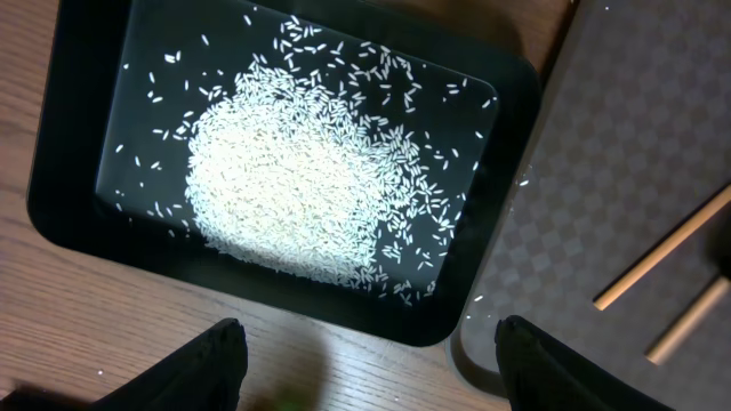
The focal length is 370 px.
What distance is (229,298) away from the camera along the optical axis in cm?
27.4

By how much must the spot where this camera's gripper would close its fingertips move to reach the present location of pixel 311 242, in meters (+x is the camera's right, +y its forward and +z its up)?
(-0.039, 0.167, 0.008)

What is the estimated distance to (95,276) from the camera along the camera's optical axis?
0.27 metres

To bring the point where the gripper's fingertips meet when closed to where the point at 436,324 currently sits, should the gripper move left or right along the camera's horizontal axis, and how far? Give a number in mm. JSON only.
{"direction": "right", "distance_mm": 48}

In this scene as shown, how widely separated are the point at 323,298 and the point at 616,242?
0.22m

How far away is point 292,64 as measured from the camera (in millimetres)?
244

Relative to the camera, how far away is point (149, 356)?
0.924 ft

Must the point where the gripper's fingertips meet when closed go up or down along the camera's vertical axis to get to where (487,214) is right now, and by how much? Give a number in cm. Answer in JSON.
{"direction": "up", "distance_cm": 2.9}

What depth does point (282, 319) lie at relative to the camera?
0.28 m

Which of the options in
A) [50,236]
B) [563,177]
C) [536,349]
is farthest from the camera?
[563,177]

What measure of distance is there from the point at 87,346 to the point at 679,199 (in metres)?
0.45

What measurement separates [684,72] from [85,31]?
38.2 centimetres

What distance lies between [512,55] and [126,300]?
1.020 feet

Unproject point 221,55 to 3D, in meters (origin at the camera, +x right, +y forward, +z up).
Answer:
(-0.097, 0.242, 0.099)

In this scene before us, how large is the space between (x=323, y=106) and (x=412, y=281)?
138mm

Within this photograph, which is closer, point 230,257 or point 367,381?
point 230,257

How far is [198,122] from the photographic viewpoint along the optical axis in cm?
24.9

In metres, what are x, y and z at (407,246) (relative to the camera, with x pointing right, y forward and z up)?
(0.028, 0.266, -0.028)

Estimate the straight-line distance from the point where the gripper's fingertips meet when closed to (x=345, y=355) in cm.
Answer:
20.6

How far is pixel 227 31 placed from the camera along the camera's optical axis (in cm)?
24.0

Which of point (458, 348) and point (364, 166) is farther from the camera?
point (458, 348)

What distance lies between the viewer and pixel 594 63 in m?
0.25

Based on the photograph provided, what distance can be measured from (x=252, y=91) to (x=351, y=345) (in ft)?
0.65

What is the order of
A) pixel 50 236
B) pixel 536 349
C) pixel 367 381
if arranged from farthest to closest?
pixel 367 381 > pixel 50 236 > pixel 536 349

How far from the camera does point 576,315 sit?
27.9cm

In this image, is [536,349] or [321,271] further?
[321,271]

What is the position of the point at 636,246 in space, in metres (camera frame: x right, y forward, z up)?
(0.198, 0.270, -0.029)
